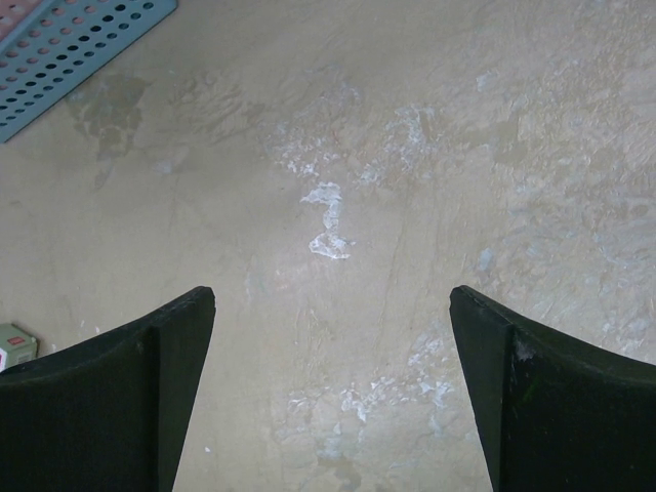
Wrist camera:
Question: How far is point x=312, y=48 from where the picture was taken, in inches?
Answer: It's 11.9 inches away.

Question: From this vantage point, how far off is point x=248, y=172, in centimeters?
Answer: Approximately 33.0 centimeters.

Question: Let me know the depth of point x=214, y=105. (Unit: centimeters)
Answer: It's roughly 33.6 centimeters from the lens.

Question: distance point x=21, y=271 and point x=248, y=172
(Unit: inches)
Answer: I get 12.2 inches.

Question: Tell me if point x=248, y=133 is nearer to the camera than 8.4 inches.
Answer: nope

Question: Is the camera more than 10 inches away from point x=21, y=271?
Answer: yep

